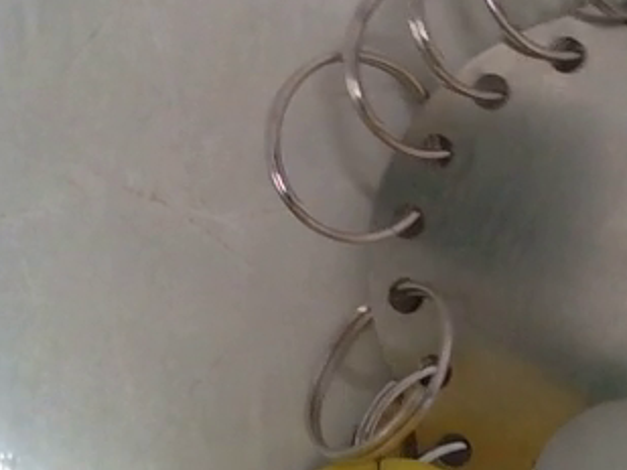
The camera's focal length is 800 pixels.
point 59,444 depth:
0.106 metres
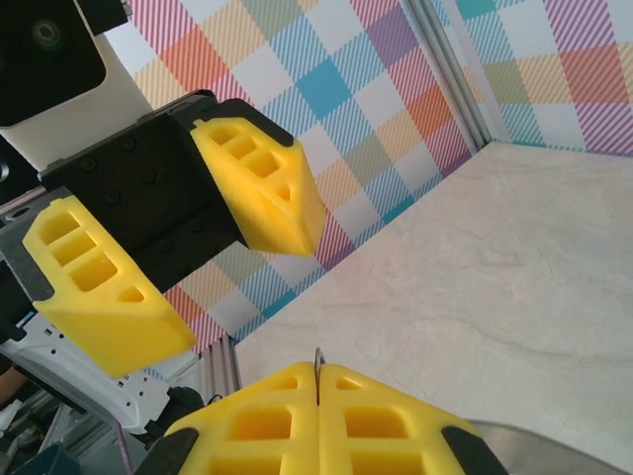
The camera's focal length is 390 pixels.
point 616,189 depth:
0.540 metres
